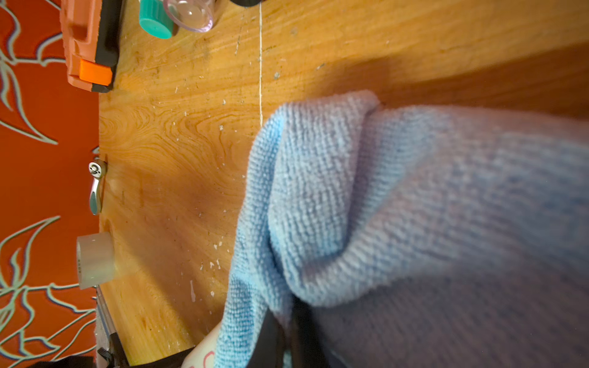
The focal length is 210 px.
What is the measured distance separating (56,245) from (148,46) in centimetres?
53.9

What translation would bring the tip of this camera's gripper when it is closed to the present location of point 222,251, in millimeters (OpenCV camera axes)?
(-53, 3, 71)

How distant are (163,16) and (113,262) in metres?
0.432

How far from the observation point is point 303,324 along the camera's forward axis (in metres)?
0.070

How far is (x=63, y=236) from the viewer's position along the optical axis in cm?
50.1

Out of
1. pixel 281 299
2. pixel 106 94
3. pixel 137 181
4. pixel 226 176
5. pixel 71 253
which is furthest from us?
pixel 71 253

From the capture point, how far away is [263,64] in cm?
13.3

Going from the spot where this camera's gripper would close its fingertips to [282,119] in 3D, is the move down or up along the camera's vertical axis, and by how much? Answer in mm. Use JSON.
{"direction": "up", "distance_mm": 73}

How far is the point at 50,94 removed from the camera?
1.474ft

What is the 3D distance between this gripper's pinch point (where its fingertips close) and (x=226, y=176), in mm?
97

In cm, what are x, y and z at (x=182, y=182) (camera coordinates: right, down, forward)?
(-10.7, 0.3, 21.0)

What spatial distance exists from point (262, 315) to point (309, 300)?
0.081 ft

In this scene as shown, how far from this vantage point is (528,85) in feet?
0.203

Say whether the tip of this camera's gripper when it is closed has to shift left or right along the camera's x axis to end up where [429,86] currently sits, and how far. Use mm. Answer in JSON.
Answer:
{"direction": "right", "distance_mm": 53}

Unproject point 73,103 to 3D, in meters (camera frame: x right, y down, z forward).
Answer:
(-0.497, -0.163, 0.475)

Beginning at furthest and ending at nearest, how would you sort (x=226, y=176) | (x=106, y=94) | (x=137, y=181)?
(x=106, y=94)
(x=137, y=181)
(x=226, y=176)

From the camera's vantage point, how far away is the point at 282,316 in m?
0.070

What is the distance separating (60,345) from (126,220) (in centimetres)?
49.4

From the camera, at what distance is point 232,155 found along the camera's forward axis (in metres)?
0.155

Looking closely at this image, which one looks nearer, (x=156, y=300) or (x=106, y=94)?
(x=156, y=300)

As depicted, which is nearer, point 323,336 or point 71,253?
point 323,336

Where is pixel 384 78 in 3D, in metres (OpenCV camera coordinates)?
(0.041, -0.040, 0.087)

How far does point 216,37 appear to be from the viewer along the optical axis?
166 mm

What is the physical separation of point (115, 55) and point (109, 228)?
319 mm

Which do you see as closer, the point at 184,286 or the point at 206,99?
the point at 206,99

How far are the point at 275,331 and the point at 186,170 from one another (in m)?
0.175

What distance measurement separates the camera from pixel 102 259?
39.7 cm
